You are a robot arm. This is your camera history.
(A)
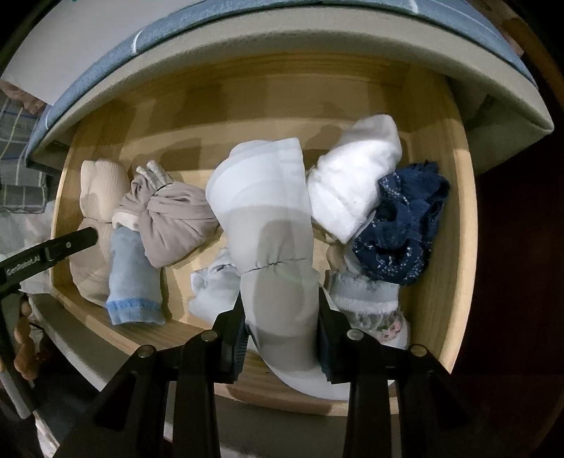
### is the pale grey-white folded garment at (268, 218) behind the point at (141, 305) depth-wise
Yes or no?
No.

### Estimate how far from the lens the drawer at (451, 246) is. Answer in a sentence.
From the viewpoint of this photo, the drawer at (451, 246) is 101 mm away.

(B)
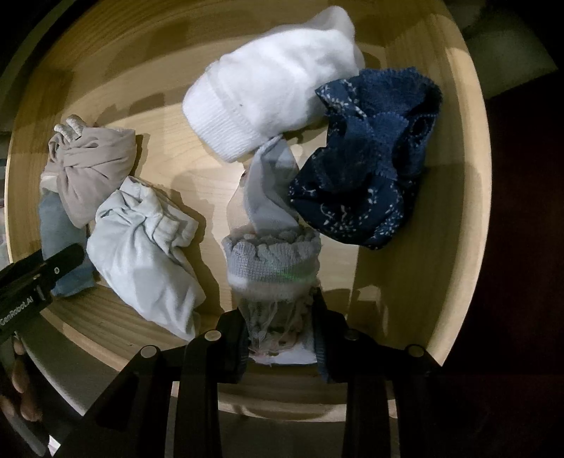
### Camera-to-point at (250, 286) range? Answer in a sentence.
The distance between the lens and the point at (250, 286) is 87 mm.

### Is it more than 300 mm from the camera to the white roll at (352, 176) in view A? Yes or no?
No.

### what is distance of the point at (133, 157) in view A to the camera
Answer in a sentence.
In camera coordinates, the point at (133, 157) in view A has a depth of 223 mm.

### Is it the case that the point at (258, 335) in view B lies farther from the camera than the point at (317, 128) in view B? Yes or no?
No.

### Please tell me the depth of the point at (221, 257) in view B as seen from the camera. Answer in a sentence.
Looking through the camera, the point at (221, 257) in view B is about 135 mm away.

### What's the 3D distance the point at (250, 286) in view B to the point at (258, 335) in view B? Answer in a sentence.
A straight line from the point at (250, 286) in view B to the point at (258, 335) in view B would be 22 mm long.

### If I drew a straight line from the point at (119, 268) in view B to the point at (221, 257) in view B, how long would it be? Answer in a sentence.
Between the point at (119, 268) in view B and the point at (221, 257) in view B, the distance is 66 mm.

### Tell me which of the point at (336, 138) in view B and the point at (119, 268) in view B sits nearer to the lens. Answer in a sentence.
Between the point at (336, 138) in view B and the point at (119, 268) in view B, the one that comes first in depth is the point at (336, 138) in view B.

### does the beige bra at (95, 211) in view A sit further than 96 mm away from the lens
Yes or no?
Yes.

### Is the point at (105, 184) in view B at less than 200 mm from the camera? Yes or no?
Yes.

